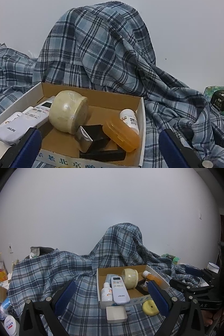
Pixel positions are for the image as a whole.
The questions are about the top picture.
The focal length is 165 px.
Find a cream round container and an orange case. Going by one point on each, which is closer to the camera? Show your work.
Cream round container: at (69, 111), depth ≈ 25.2 cm
Orange case: at (122, 133), depth ≈ 22.8 cm
Comparison: 22.8 < 25.2
Closer: orange case
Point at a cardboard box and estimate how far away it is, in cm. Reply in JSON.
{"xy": [88, 166], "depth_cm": 19.5}
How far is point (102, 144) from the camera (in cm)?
22.8
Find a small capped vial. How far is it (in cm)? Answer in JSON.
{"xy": [129, 117], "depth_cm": 28.4}
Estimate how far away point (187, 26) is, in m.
0.401
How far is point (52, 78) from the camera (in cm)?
37.6
